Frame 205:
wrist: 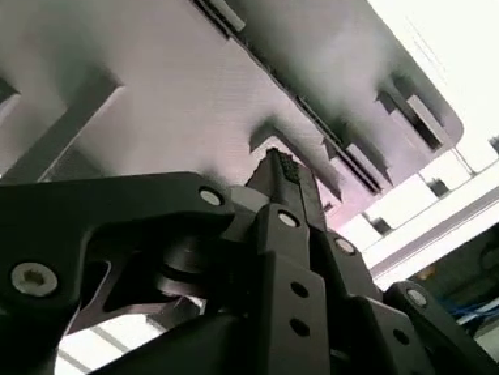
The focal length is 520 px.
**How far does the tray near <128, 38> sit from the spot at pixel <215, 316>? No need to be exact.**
8 in

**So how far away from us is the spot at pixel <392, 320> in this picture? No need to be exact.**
4 in

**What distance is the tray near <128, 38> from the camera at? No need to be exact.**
10 in

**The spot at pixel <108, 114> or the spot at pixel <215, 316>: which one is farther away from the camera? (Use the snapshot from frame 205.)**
The spot at pixel <108, 114>

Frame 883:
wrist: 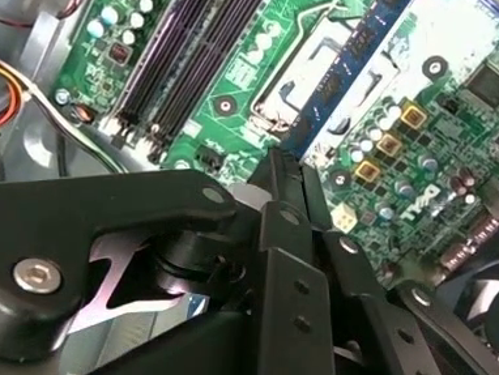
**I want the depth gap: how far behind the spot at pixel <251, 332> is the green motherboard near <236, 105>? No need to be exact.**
8 in

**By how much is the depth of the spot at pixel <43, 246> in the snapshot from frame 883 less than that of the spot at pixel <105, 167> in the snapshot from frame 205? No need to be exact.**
8 in

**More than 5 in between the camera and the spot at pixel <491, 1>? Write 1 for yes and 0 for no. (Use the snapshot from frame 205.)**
1

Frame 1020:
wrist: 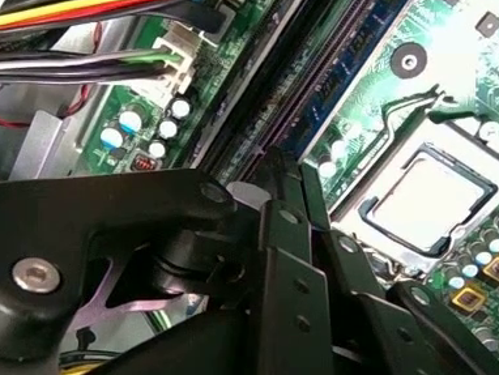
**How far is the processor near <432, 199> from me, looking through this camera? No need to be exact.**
8 in

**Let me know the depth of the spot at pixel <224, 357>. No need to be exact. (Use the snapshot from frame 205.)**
3 in

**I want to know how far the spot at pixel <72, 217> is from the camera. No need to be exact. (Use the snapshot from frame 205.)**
3 in

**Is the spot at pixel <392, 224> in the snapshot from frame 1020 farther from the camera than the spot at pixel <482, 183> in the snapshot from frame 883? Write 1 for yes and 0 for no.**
0

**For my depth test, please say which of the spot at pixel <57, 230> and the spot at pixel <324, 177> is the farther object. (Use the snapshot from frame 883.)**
The spot at pixel <324, 177>

